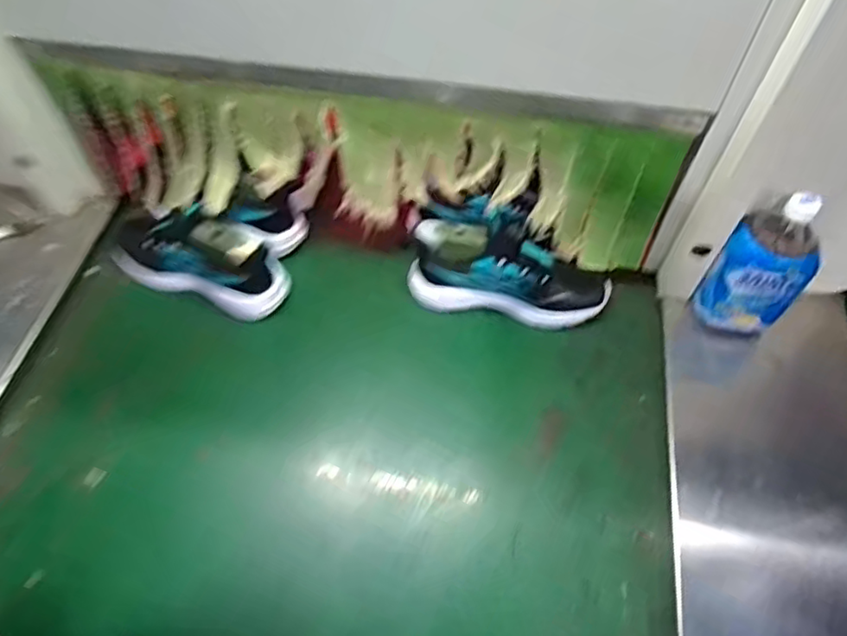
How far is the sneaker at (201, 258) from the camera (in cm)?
82.5
